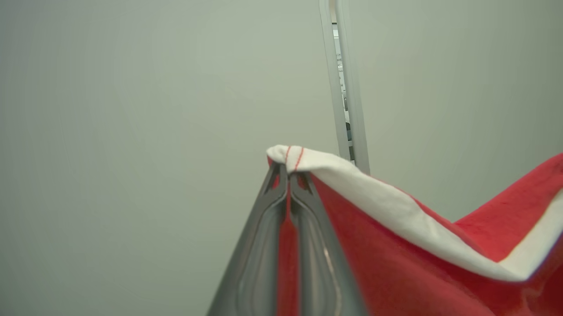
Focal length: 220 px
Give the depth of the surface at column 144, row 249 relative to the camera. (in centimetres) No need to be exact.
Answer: 54 centimetres
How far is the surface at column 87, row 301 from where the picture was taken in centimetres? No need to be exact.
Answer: 52 centimetres
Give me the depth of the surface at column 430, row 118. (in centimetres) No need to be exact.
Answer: 61 centimetres
